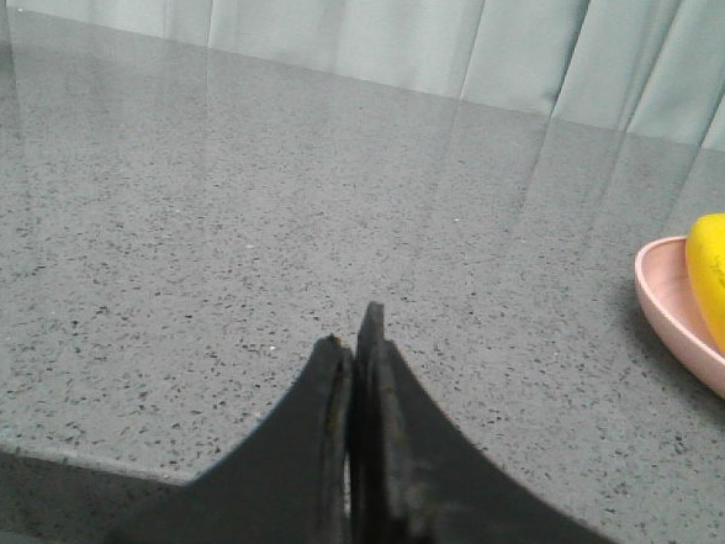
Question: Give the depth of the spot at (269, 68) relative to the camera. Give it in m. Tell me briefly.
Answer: 0.715 m or so.

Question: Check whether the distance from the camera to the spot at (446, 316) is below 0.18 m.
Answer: Nope.

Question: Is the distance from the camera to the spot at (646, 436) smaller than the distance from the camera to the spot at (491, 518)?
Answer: Nope.

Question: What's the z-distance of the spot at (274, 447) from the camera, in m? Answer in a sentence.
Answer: That's 0.078 m.

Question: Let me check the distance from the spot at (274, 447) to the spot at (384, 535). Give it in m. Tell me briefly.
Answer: About 0.017 m.

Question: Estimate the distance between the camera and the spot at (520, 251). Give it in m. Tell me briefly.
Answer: Somewhere near 0.375 m.

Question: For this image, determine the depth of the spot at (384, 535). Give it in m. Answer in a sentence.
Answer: It's 0.072 m away.

